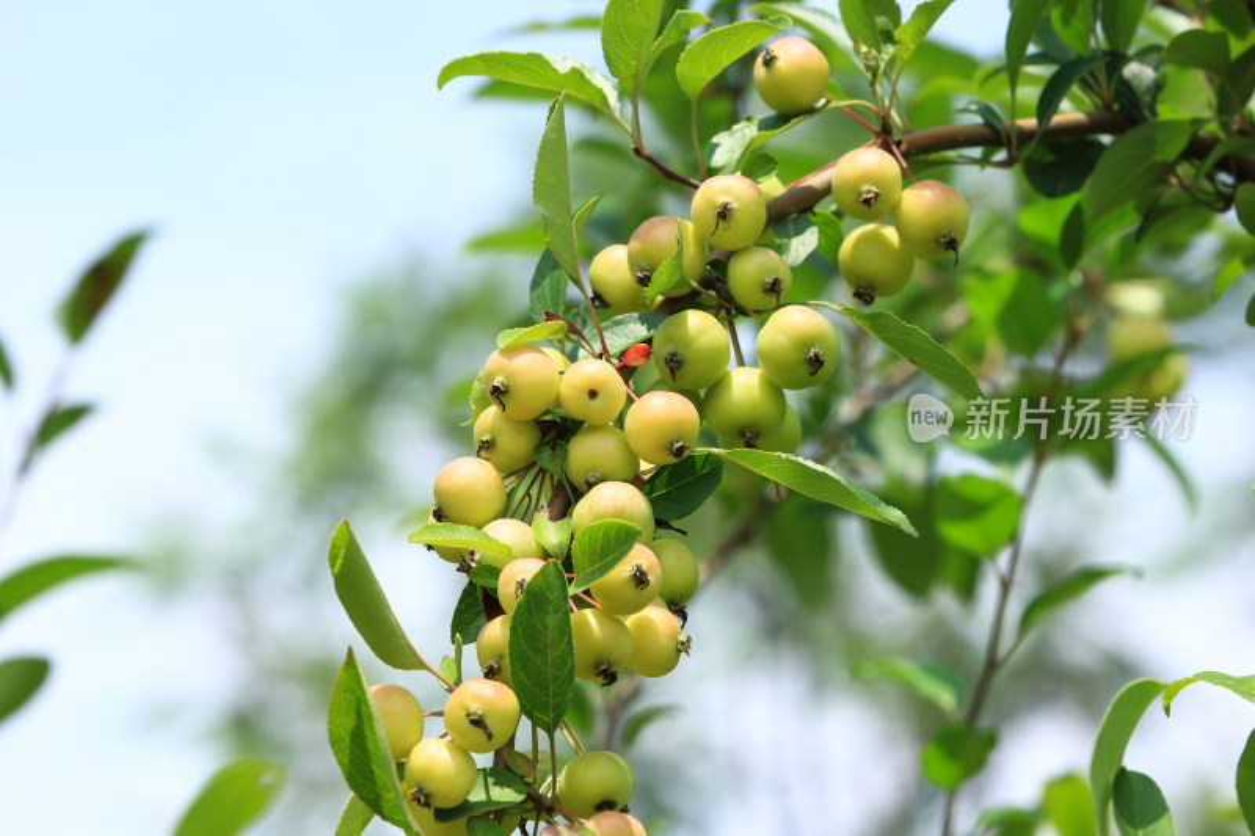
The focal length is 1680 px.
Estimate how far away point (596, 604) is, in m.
0.358
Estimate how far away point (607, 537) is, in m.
0.344
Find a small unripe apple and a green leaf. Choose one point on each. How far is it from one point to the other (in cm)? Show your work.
Small unripe apple: at (797, 347), depth ≈ 39.1 cm
Green leaf: at (816, 483), depth ≈ 37.1 cm
Difference in the image plane ≈ 3.1 cm
Depth difference = 39.1 - 37.1 = 2.0 cm
Distance = √(difference in the image plane² + depth difference²) = √(3.1² + 2.0²) = 3.7 cm
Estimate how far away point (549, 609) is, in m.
0.338
